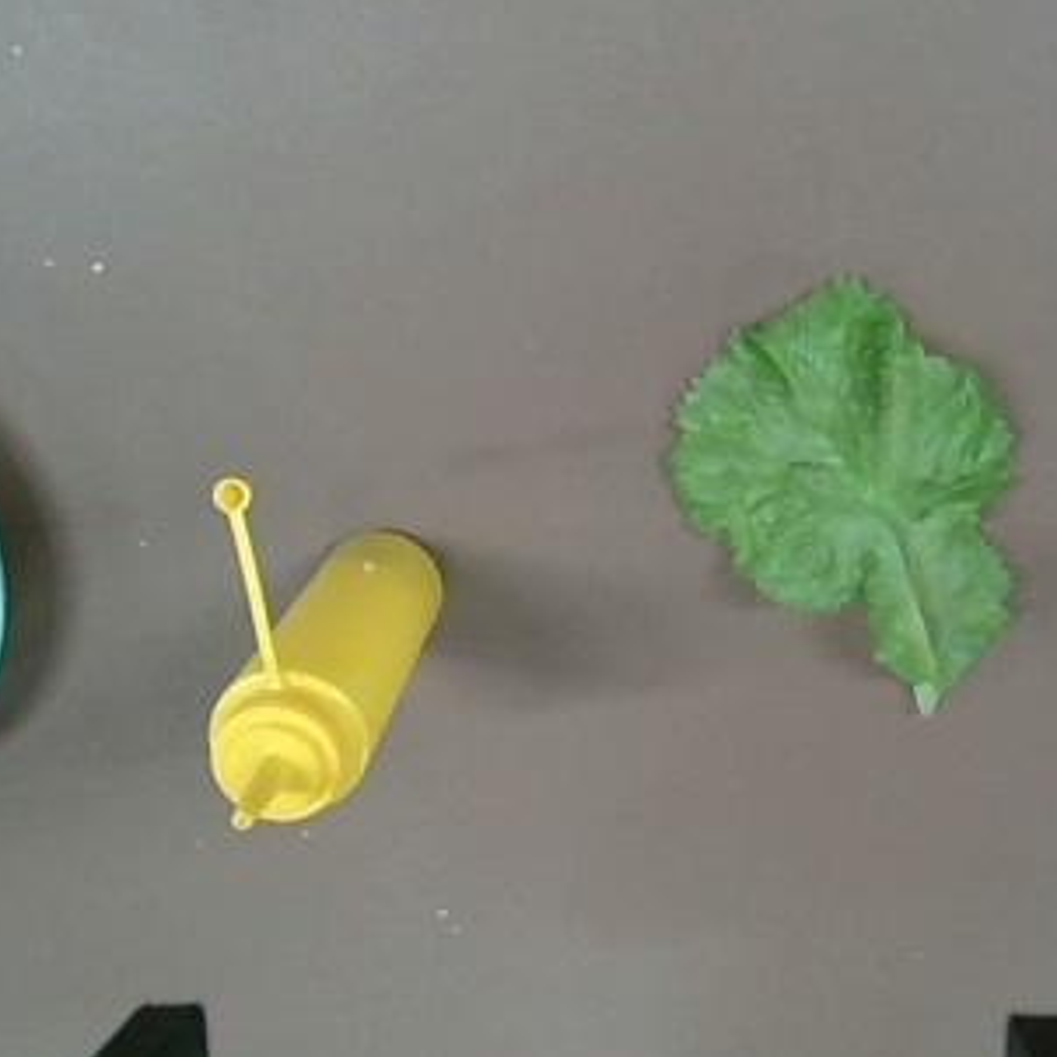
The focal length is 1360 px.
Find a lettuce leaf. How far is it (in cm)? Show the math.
Location: (845, 467)
Edges: (718, 354), (1011, 608)
Size in pixels = sqrt((1011 - 718)^2 + (608 - 354)^2) = 388 px
Actual size ≈ 14.8 cm
Distance = focal length * actual size / size in pixels = 1360 * 14.8 / 388 = 51.9 cm
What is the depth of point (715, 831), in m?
0.57
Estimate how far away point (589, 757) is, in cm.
55.8
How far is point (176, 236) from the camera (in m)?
0.49
